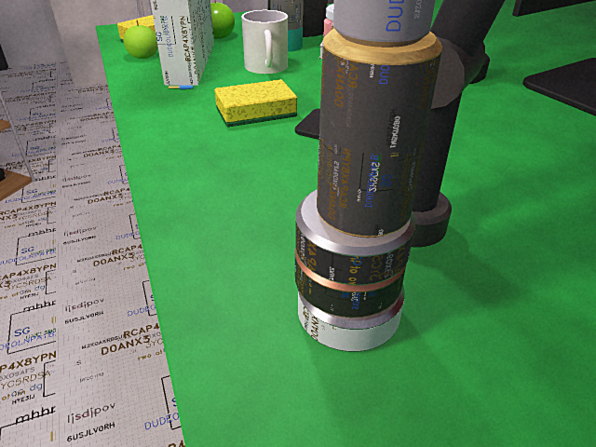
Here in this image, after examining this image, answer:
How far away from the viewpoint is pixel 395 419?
33.3 centimetres

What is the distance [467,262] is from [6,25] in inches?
119.31

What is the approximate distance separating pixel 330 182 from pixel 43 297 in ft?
4.335

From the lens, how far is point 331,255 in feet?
1.048

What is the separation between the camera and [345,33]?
0.833ft

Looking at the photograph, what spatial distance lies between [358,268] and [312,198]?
0.067 m

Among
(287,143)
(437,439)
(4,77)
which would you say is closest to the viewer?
(437,439)

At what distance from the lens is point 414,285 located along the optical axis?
1.425ft

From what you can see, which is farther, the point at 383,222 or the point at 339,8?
the point at 383,222

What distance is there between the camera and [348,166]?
11.34 inches

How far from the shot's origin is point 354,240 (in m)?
0.319

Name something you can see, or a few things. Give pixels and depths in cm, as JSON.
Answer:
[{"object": "mug", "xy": [265, 41], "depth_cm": 77.3}, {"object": "can", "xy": [372, 131], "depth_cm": 27.0}]

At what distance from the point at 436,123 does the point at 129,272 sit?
1242 mm

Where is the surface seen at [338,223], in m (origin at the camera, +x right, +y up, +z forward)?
(0.026, 0.000, 0.317)

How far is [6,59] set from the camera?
2.753 metres

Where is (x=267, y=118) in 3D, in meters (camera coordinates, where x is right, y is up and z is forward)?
(-0.043, 0.148, 0.687)

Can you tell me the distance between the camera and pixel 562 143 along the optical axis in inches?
25.37

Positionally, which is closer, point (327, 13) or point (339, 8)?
point (339, 8)
